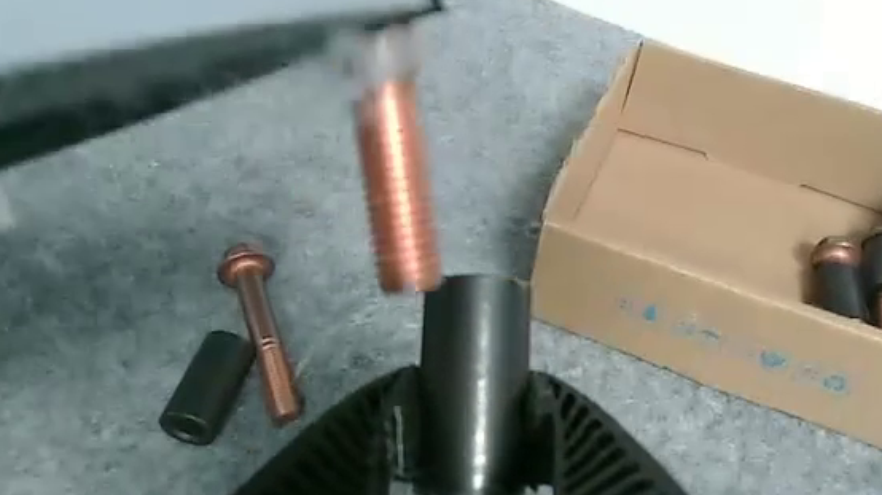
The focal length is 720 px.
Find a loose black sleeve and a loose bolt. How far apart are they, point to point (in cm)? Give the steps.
Loose black sleeve: pixel (206, 384), depth ≈ 23.0 cm
Loose bolt: pixel (263, 335), depth ≈ 25.1 cm
Offset across the image ≈ 1.7 cm
Depth offset = 25.1 - 23.0 = 2.1 cm
Total distance = √(offset across the image² + depth offset²) = √(1.7² + 2.1²) = 2.7 cm
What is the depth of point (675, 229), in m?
0.334
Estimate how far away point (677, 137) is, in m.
0.376
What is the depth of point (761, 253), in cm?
32.9
